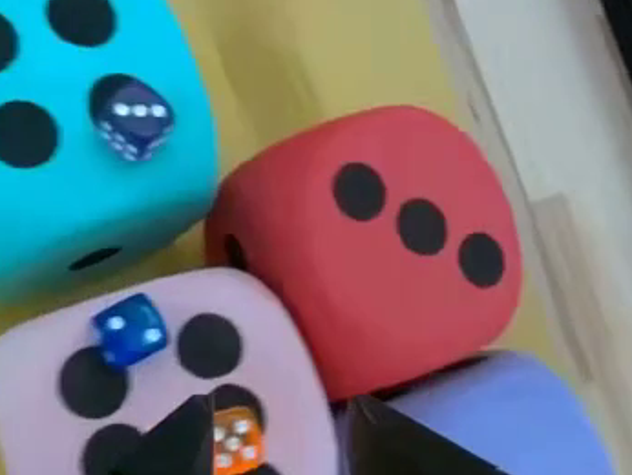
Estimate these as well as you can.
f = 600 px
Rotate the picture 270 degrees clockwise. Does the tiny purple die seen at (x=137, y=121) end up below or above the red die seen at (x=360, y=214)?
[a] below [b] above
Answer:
a
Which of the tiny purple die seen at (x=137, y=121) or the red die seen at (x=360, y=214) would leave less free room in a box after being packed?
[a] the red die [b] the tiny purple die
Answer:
a
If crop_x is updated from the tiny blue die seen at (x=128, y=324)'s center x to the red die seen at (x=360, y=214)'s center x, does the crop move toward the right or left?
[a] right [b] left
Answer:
a
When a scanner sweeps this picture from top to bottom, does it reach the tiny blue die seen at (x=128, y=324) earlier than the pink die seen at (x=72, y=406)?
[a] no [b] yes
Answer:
b
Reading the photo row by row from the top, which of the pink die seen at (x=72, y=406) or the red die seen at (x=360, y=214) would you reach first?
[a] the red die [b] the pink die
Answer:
a
